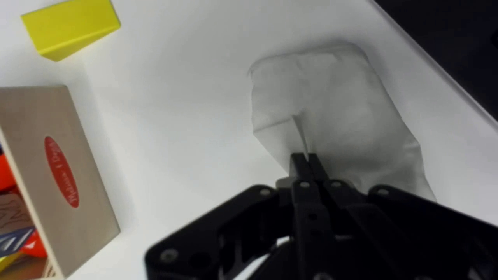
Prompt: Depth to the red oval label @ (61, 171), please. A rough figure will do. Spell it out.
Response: twenty centimetres

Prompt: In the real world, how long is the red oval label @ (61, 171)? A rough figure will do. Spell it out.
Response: six centimetres

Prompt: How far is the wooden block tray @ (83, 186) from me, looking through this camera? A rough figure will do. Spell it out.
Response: twenty-two centimetres

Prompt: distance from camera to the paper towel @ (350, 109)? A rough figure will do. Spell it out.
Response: seventeen centimetres

